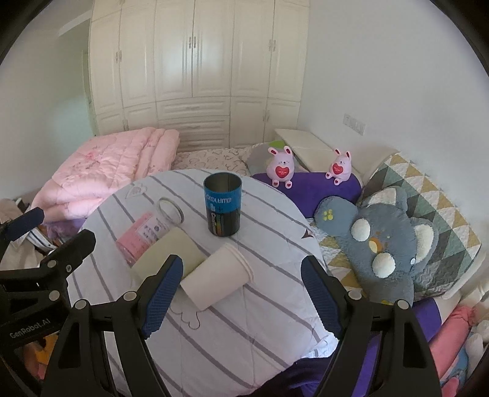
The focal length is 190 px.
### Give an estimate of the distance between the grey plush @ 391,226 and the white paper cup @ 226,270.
Looks like 0.641 m.

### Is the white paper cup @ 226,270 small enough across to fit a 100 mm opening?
Yes

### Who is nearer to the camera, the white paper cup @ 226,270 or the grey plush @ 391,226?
Looks like the white paper cup.

